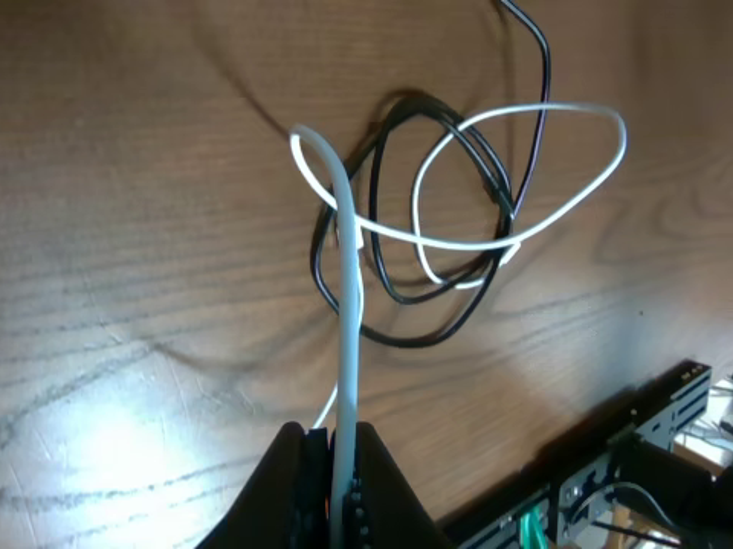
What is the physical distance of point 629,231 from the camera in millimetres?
456

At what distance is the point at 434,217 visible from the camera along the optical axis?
309mm

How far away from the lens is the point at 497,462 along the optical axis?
40.4 cm

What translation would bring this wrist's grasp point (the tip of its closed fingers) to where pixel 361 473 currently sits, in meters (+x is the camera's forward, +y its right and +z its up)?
(-0.022, 0.007, 0.005)

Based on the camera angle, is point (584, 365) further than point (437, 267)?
Yes

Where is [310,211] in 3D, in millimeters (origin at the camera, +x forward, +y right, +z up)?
(255, -29, 33)

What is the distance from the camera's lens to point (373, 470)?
7.3 cm

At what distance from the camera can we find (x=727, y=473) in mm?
407

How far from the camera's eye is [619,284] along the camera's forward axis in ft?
1.523

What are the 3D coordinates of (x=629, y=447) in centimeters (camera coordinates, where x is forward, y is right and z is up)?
(46.8, 23.9, -15.8)

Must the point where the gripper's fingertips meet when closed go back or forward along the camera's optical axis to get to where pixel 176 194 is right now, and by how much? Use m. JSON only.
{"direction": "forward", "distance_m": 0.117}

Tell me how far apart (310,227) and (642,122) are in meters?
0.332

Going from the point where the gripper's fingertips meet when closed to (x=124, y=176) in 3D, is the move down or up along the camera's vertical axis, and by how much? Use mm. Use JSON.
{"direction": "up", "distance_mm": 75}

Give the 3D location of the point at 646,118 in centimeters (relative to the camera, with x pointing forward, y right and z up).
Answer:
(43.7, 23.6, 13.3)

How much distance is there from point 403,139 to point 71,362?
0.203 metres

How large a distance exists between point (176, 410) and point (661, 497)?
41.2 centimetres

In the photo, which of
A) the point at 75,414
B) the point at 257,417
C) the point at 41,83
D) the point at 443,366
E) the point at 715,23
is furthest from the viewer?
the point at 715,23

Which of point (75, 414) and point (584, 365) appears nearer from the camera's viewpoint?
point (75, 414)

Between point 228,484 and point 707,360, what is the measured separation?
619mm

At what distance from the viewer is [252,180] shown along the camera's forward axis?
0.762 ft

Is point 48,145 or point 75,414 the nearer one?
point 48,145

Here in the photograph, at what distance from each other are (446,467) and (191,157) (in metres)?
0.280

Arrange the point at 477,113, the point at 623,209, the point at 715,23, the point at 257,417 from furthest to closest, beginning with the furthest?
the point at 715,23 > the point at 623,209 > the point at 477,113 > the point at 257,417

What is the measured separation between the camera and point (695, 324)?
0.587 meters

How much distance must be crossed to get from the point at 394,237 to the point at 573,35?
0.205m

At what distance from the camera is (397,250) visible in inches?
11.67

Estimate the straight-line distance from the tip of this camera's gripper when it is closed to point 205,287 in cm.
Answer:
15.2
